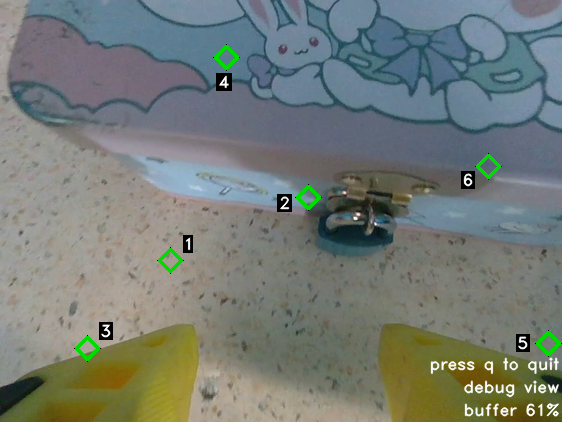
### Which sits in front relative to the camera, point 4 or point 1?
point 4

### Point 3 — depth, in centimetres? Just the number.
13

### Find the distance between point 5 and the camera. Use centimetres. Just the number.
13

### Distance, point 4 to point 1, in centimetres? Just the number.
9

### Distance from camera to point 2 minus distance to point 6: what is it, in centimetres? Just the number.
4

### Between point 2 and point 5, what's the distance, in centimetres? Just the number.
11

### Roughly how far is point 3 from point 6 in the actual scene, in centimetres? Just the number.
15

